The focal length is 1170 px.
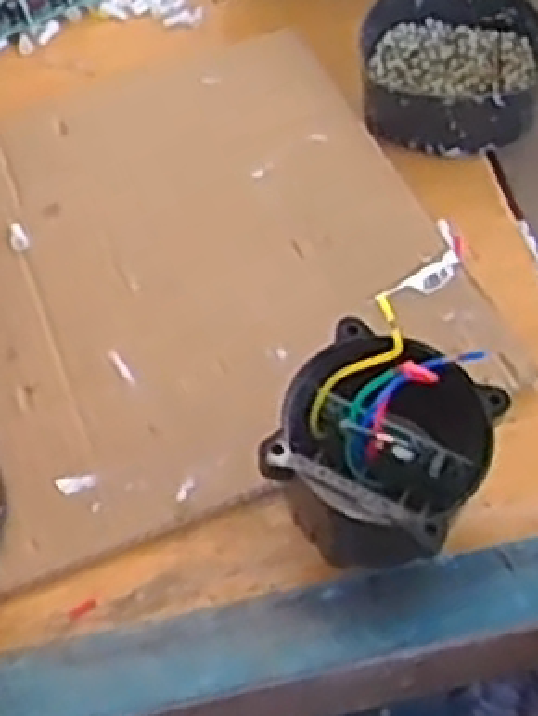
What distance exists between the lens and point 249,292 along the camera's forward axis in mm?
667

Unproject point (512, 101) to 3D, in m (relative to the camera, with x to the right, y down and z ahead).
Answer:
(0.154, -0.162, 0.721)

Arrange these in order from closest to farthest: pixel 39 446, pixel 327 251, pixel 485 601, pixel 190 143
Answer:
pixel 485 601 → pixel 39 446 → pixel 327 251 → pixel 190 143

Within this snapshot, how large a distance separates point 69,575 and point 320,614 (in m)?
0.120

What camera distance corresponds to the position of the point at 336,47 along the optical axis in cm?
80.2

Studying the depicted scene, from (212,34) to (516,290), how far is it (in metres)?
0.317

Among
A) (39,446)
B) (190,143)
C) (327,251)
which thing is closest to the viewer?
(39,446)

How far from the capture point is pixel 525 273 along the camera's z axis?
685 mm

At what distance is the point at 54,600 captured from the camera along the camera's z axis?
571 mm

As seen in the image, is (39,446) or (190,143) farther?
(190,143)

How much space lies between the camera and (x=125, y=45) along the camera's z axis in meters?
0.840

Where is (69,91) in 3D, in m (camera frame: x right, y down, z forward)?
(-0.137, -0.183, 0.804)

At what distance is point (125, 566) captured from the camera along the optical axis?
1.905 feet

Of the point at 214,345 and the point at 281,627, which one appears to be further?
the point at 214,345

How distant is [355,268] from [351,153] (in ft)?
0.318

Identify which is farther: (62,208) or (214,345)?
(62,208)

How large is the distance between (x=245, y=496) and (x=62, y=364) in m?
0.138

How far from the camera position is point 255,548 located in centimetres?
58.7

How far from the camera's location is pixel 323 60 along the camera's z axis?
79.5 centimetres

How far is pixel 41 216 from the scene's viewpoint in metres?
0.721

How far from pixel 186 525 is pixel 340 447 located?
0.281 ft

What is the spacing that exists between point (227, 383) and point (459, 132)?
228mm

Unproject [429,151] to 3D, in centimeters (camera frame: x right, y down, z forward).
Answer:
(10.2, -13.2, 73.6)
